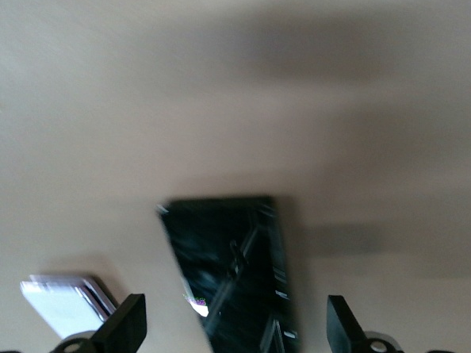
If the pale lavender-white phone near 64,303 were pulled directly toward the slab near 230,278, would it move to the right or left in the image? right
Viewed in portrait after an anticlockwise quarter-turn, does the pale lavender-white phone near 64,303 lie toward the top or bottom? bottom
